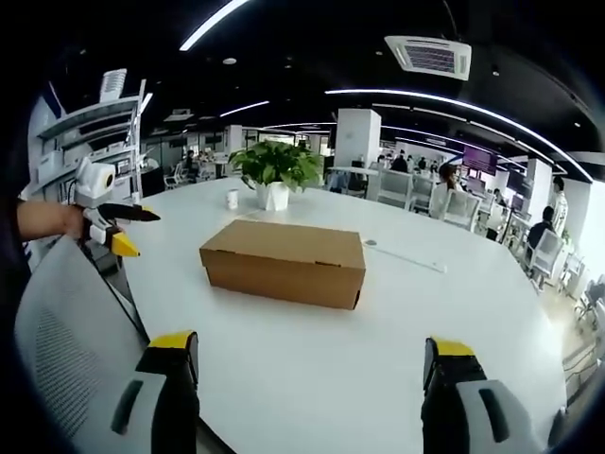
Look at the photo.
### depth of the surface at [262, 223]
17.3 in

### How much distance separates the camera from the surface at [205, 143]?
209.1 in

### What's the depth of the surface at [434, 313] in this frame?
12.4 in

